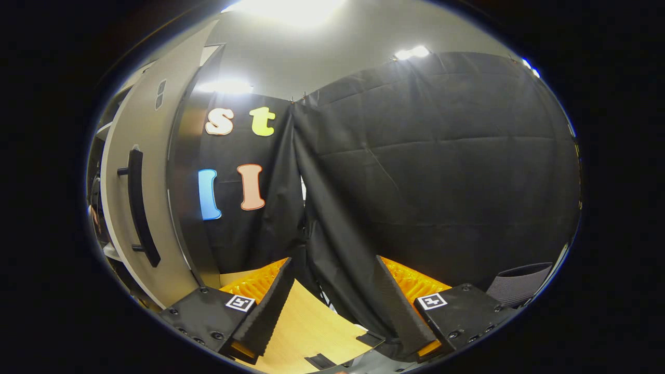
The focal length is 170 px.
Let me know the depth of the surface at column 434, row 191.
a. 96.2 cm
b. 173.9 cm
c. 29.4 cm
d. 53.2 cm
d
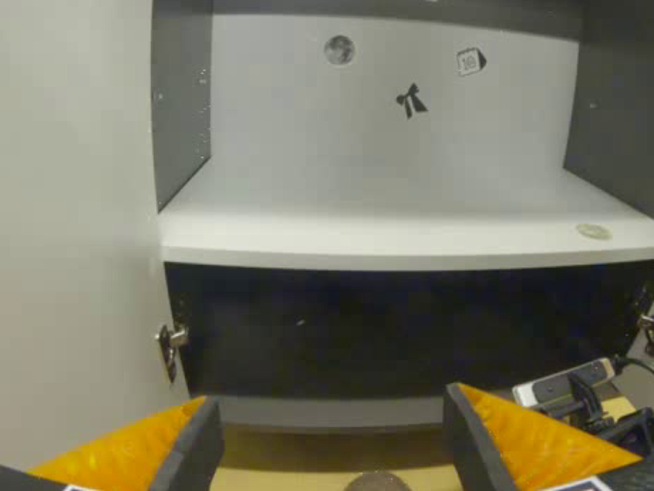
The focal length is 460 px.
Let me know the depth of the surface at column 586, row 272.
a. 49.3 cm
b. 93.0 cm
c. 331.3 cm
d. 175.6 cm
a
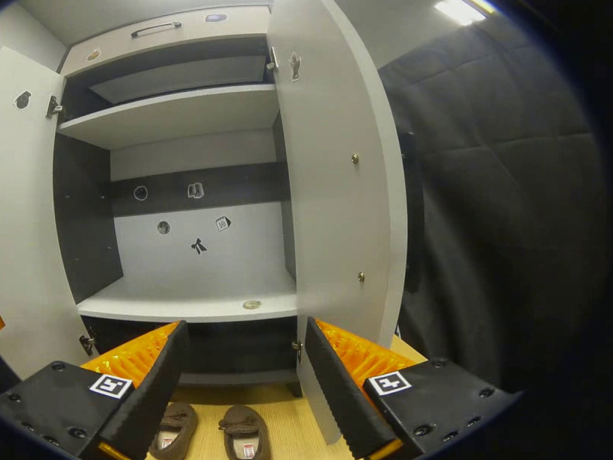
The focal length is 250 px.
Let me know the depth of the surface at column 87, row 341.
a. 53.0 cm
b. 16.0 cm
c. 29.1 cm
c
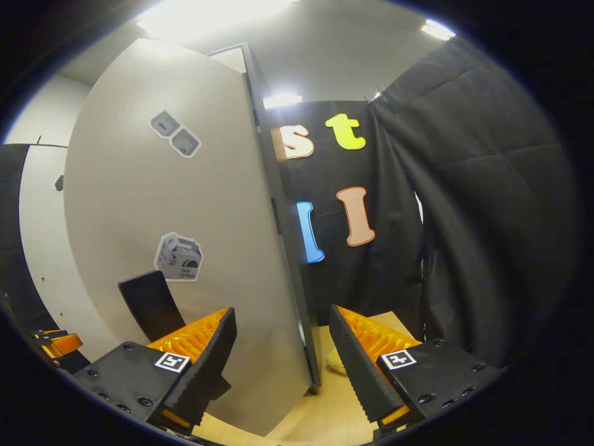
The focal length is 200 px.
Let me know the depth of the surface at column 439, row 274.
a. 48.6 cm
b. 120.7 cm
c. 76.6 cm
c
